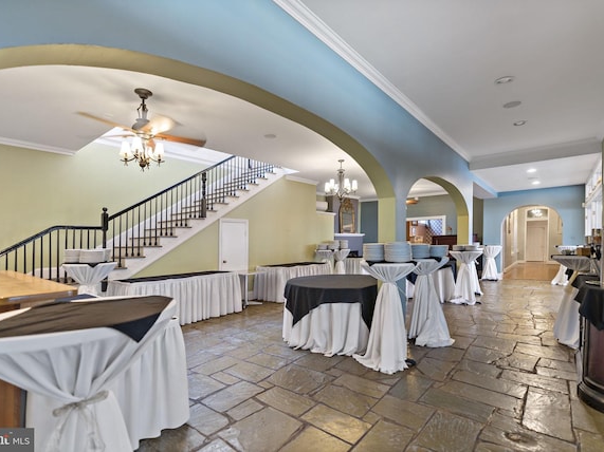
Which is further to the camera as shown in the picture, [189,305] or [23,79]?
[189,305]

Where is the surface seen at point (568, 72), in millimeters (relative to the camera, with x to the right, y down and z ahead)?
(3022, -1746, 3518)

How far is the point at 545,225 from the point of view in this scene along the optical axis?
1756cm

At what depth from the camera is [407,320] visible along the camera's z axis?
5020mm

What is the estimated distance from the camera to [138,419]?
2046mm

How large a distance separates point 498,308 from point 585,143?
3621mm

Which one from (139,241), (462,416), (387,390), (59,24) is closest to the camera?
(59,24)

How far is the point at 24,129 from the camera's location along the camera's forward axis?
4.71m

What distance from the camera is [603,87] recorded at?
3873 millimetres

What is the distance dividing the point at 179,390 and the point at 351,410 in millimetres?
1339

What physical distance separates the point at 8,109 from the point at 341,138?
14.3ft

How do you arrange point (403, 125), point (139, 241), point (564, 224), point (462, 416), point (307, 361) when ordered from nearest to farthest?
point (462, 416) < point (307, 361) < point (403, 125) < point (139, 241) < point (564, 224)

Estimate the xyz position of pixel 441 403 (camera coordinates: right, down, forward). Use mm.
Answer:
(1154, 1476, 2557)

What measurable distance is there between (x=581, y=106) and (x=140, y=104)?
6.06 m

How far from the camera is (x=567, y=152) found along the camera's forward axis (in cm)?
617

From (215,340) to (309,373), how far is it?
1682mm

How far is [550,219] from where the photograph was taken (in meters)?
16.1

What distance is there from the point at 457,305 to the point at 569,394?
148 inches

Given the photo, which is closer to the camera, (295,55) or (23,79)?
(295,55)

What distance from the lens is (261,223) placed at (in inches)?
316

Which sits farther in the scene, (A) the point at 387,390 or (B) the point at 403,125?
(B) the point at 403,125

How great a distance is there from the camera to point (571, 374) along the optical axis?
10.2ft

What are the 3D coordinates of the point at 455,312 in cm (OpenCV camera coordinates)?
(287, 162, 580)
